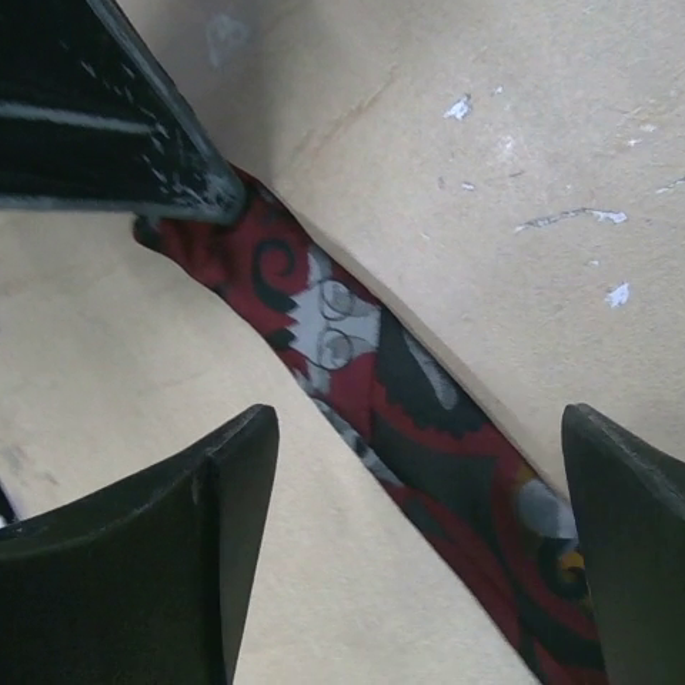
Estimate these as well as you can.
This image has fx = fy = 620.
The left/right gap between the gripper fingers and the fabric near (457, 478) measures 0.011 metres to the right.
